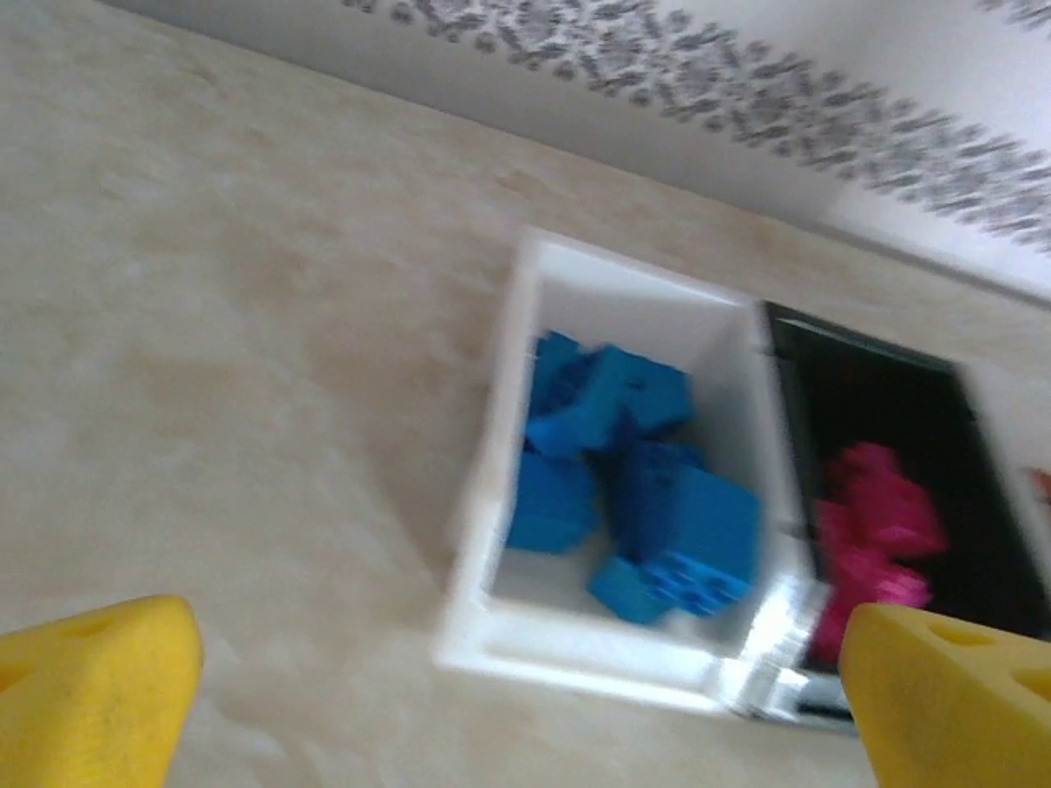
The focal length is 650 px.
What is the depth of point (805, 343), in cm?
32.0
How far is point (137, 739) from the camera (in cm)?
8.0
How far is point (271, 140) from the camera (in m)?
0.392
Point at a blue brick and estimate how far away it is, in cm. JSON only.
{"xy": [618, 586], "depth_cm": 26.0}
